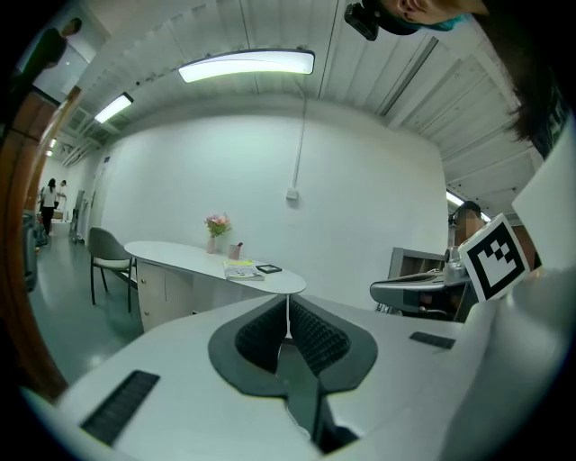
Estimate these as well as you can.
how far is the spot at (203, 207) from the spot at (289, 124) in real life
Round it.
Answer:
1.18 m.
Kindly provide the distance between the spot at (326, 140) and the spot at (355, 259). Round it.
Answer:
1.16 m.
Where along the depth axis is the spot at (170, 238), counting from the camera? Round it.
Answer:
1.13 m.
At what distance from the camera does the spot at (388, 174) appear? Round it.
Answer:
1.15 m.
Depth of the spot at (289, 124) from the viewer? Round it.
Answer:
1.19 m.
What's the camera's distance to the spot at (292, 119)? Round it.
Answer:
1.20 m.
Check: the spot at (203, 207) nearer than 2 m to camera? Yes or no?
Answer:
Yes.
